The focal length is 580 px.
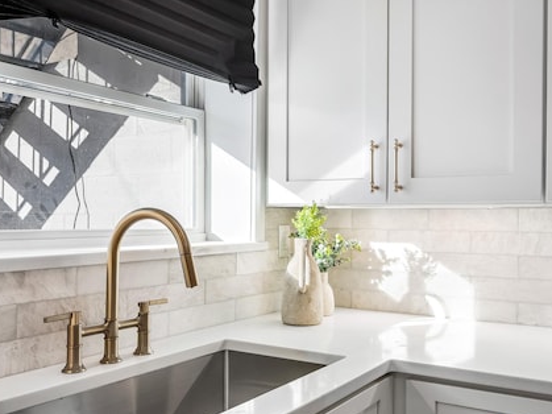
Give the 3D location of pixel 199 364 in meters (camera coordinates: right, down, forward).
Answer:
(-0.22, 0.45, 1.67)

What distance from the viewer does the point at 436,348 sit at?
5.23 ft

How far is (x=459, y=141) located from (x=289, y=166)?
2.01 ft

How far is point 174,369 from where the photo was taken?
1.58 meters

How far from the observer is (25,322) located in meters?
1.40

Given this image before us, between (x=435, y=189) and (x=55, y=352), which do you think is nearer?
(x=55, y=352)

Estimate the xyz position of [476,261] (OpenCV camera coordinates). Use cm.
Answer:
(71, 19, 202)

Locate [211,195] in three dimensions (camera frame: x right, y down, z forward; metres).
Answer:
(-0.24, -0.04, 2.18)

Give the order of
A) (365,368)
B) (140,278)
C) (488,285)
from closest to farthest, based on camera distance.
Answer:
(365,368) < (140,278) < (488,285)

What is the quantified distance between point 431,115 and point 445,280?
25.5 inches

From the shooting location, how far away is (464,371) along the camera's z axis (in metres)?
1.38

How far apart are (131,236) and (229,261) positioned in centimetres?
34

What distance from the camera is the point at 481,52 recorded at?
5.55ft

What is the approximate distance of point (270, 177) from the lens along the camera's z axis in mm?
2112

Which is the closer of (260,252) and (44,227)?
(44,227)

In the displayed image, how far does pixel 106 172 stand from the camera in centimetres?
187

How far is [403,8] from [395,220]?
0.78 meters

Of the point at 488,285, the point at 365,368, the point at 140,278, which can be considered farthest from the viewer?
the point at 488,285

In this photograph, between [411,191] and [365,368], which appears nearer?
[365,368]

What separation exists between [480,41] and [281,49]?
2.35ft

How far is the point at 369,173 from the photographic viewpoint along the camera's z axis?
1877mm

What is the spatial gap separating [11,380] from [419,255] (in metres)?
1.41

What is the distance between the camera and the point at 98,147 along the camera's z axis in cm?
185
